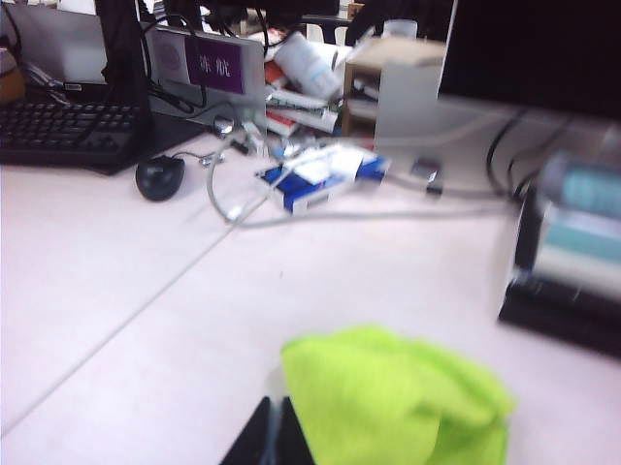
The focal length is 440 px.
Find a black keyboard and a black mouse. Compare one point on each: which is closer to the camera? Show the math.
Black keyboard: pixel (40, 133), depth ≈ 67.6 cm
Black mouse: pixel (158, 174), depth ≈ 60.3 cm
Comparison: 60.3 < 67.6
Closer to the camera: black mouse
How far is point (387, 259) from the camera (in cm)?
51.6
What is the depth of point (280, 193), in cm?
59.2
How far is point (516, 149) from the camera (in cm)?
59.6
